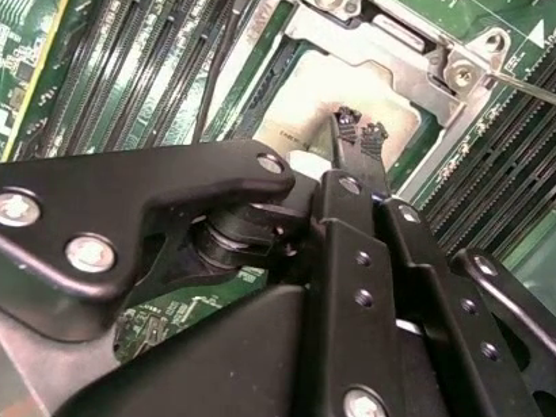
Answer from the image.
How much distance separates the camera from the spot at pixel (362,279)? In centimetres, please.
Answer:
Estimated at 8.9 centimeters.
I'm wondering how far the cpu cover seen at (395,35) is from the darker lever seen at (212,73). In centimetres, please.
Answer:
Estimated: 5.4 centimeters.
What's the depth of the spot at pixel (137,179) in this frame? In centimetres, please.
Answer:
It's roughly 9.0 centimeters from the lens.
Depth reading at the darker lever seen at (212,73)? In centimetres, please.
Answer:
It's about 15.8 centimeters away.
